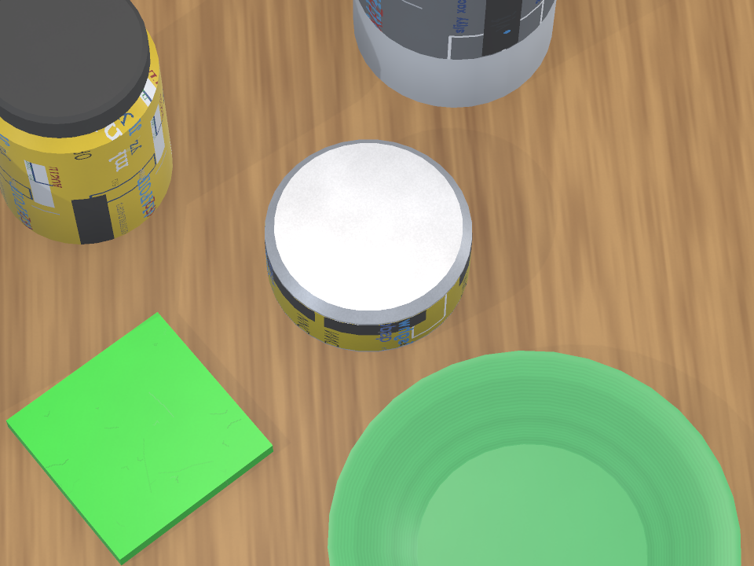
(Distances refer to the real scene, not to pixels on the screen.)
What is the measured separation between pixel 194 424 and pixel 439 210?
132 mm

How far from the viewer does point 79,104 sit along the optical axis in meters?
0.960

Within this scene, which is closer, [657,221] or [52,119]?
[52,119]

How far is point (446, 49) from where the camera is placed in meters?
1.038

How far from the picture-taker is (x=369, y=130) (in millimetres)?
1075

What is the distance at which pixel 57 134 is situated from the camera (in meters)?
0.966

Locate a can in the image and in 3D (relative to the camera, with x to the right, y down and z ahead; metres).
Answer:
(368, 245), at (-0.003, -0.015, 1.011)

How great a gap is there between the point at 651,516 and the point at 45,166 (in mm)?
277

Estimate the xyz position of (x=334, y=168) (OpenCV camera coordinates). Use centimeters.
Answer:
(-1.7, -4.7, 102.7)

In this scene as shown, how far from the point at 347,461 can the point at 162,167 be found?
5.86 inches

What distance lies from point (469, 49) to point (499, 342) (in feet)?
0.401

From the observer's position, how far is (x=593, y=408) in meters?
1.005

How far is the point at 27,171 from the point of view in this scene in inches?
39.13

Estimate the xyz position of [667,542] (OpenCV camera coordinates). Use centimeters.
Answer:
(11.5, 10.2, 98.5)

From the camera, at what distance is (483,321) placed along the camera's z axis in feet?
3.397

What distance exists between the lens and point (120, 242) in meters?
1.051
